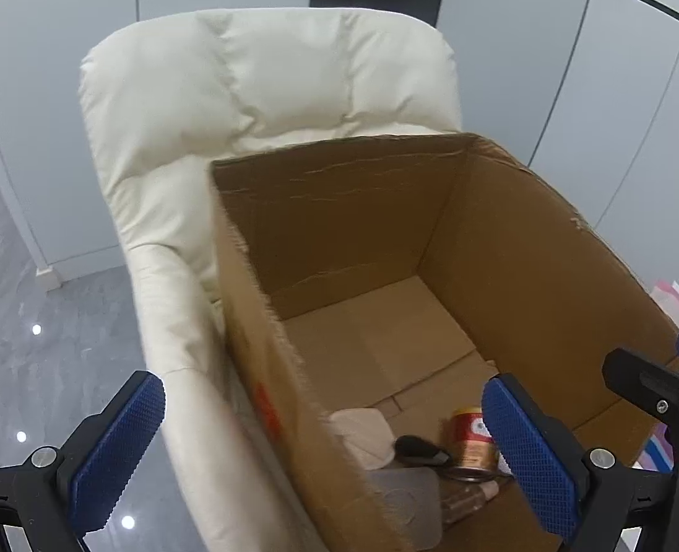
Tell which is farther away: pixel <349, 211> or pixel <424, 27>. pixel <424, 27>
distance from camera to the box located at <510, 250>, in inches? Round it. 14 in
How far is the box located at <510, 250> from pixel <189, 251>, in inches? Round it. 13 in
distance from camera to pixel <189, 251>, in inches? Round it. 15 in
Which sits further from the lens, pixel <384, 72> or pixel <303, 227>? pixel <384, 72>
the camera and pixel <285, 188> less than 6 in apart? no
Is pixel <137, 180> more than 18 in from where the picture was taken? no
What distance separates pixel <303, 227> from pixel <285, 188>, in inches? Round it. 2 in
